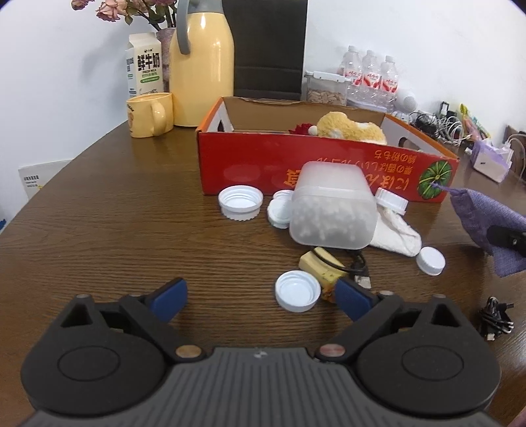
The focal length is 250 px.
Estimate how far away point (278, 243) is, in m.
0.204
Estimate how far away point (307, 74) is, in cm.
52.0
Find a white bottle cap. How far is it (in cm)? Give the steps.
Pixel: (298, 291)
Edge pixels: (274, 291), (321, 291)
Span in pixels = 321 - 274 = 47 px
True span ~ 3.1 cm
Distance from the camera = focal length * true span / span in pixels = 250 * 3.1 / 47 = 16.5 cm
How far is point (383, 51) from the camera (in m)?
0.558
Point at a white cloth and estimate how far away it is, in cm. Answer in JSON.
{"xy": [394, 230], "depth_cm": 20.9}
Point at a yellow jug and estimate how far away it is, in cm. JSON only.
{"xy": [201, 66], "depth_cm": 39.3}
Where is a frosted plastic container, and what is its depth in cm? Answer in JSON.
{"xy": [332, 210], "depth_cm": 16.5}
